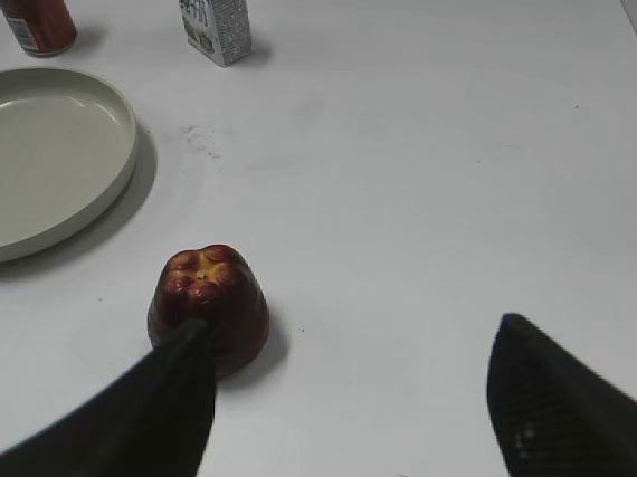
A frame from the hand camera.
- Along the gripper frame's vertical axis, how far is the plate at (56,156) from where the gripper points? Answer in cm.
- The gripper's vertical error to the plate at (56,156), expressed in its own frame, is 5.2 cm down.
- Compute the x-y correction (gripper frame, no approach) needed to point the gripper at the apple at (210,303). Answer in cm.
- Move the gripper 7.7 cm left and 8.1 cm down.
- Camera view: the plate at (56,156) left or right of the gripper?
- Left.
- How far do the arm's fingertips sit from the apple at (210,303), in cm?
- Approximately 20.1 cm.
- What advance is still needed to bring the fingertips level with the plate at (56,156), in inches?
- 14.6 in ahead.
